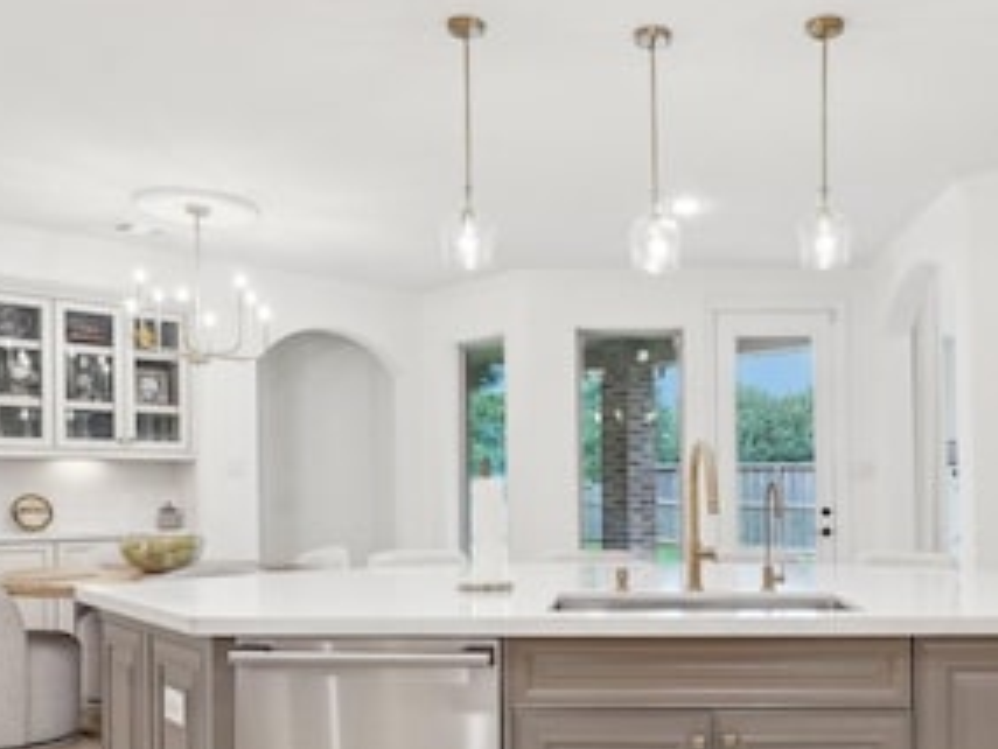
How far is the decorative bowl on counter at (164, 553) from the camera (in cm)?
485.9
